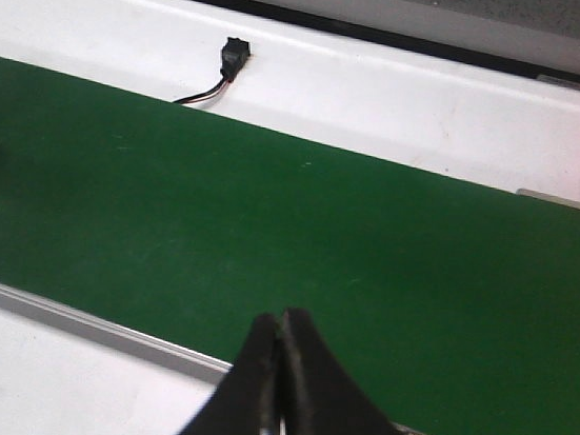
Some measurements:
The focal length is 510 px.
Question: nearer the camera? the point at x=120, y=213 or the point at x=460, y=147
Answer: The point at x=120, y=213

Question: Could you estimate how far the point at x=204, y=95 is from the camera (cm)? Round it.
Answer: Approx. 43 centimeters

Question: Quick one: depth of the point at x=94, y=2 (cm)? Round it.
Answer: Approx. 50 centimeters

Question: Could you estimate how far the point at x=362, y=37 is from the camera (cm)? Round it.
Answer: Approx. 48 centimeters

